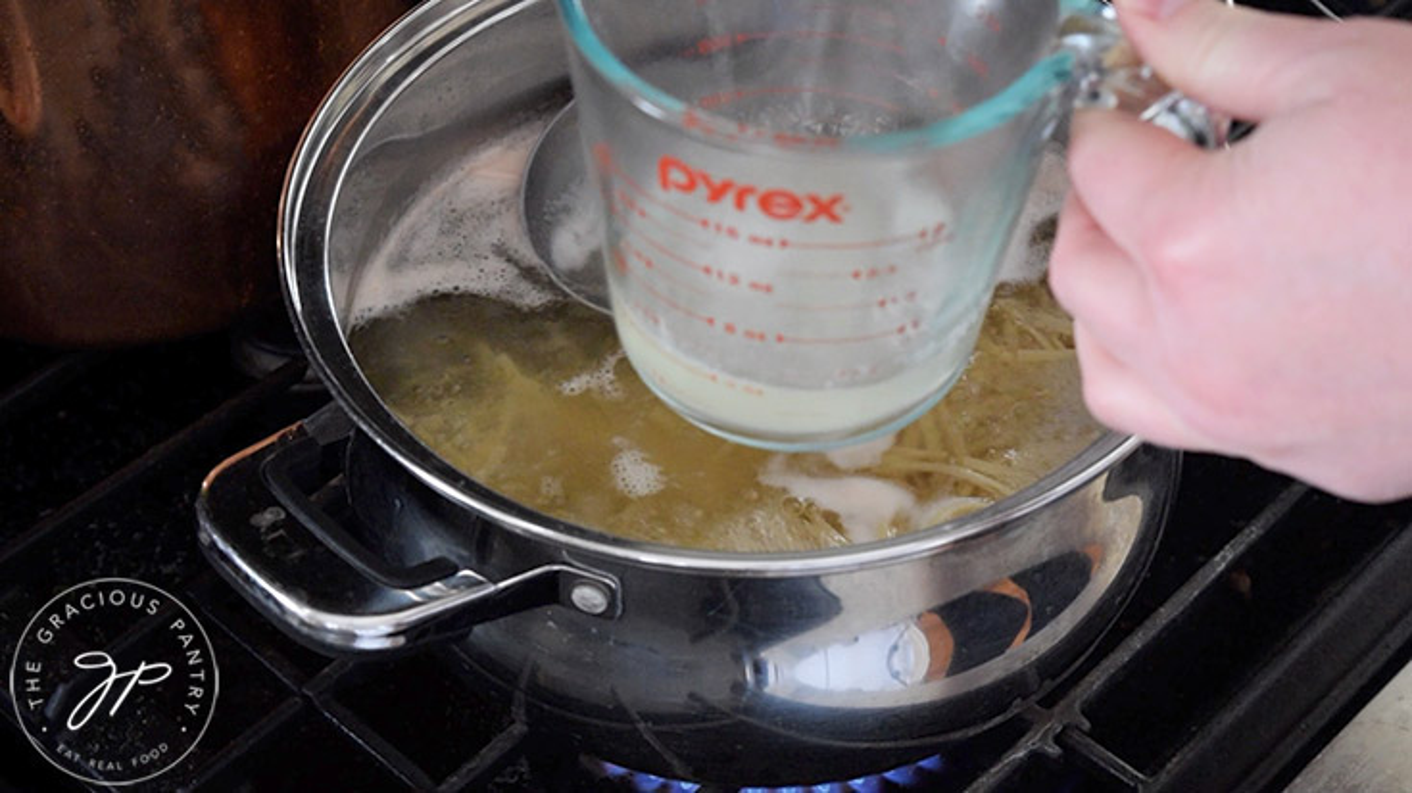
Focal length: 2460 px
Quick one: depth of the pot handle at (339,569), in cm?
71.6 cm
